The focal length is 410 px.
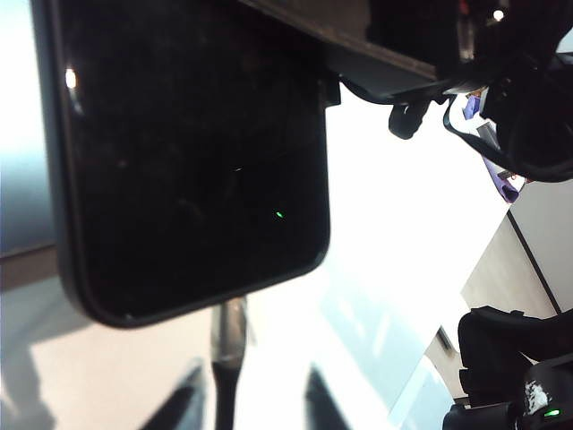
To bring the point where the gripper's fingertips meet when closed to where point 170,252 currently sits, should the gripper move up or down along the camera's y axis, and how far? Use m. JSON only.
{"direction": "up", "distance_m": 0.030}

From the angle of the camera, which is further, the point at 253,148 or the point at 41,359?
the point at 41,359

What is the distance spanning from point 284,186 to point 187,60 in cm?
4.3

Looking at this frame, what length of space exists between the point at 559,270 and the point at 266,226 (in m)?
4.136

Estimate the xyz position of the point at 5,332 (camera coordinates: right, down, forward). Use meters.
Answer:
(-0.109, 0.044, 0.154)

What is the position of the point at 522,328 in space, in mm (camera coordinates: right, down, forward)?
(684, 336, 1225)

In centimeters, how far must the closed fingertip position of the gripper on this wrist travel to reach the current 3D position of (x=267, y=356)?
15.9

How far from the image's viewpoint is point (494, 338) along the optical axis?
130.3 cm

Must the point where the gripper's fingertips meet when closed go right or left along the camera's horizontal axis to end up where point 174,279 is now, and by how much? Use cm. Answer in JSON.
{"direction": "left", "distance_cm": 1.9}

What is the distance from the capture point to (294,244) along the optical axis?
123 millimetres

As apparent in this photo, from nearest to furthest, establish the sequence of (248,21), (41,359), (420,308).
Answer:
(248,21) < (41,359) < (420,308)

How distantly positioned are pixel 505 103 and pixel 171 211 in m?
0.200

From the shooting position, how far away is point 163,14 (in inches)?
3.56

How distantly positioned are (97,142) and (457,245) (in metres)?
0.589

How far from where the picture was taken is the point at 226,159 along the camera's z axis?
0.106 m

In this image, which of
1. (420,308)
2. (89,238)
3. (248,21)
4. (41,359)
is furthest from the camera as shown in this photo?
(420,308)

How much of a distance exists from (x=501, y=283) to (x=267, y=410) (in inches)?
117.41

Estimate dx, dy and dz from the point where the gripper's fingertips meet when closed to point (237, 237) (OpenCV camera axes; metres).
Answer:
(-0.006, -0.032, 0.013)

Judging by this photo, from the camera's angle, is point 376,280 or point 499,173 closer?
point 376,280

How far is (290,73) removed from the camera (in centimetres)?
11.8

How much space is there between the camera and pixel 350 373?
0.300 m

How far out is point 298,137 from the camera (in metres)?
0.124

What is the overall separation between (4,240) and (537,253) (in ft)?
13.489

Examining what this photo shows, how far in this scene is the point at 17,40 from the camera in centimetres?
18.4

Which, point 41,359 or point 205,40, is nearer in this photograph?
point 205,40

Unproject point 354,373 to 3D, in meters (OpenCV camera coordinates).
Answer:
(0.045, 0.117, 0.304)

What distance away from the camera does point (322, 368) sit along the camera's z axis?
0.280 m
